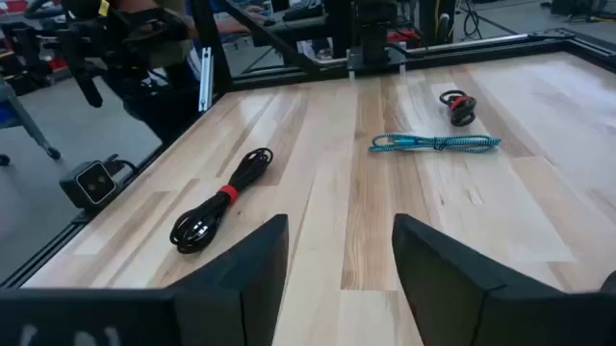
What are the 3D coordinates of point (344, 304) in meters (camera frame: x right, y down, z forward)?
(0.028, 0.099, 0.236)

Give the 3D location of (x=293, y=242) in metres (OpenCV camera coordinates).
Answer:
(-0.014, 0.066, 0.301)

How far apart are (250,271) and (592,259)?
11.05 inches

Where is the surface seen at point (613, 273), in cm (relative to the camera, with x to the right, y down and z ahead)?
(21.3, 6.9, 21.4)

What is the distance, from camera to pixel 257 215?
346 mm

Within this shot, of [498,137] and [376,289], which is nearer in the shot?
[376,289]

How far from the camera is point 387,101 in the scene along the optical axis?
551 millimetres

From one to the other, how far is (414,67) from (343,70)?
156 millimetres

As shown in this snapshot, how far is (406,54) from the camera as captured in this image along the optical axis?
685 millimetres

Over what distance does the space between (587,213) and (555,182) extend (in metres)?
0.048

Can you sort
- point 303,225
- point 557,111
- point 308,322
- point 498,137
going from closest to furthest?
point 308,322, point 303,225, point 498,137, point 557,111

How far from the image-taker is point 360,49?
29.72 inches

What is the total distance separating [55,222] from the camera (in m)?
0.423

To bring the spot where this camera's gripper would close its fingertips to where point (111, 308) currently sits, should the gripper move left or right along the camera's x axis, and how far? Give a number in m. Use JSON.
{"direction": "left", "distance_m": 0.032}

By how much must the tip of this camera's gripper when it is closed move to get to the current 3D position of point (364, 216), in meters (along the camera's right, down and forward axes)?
(0.046, 0.024, 0.204)

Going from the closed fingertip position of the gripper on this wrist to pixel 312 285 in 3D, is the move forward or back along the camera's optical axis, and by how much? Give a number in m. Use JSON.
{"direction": "forward", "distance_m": 0.145}

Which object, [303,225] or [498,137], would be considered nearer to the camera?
[303,225]

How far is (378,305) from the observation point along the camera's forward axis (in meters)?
0.230

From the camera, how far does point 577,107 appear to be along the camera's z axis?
1.359 feet

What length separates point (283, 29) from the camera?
1.189 metres

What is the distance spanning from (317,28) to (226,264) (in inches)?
49.32

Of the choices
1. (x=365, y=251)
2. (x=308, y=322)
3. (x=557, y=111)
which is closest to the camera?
(x=308, y=322)

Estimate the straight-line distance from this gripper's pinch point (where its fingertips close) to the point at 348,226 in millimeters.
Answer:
202

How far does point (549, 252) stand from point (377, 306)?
142 millimetres

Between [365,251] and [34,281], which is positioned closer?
[365,251]

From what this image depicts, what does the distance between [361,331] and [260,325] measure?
17.0 centimetres

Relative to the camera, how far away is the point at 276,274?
0.085 m
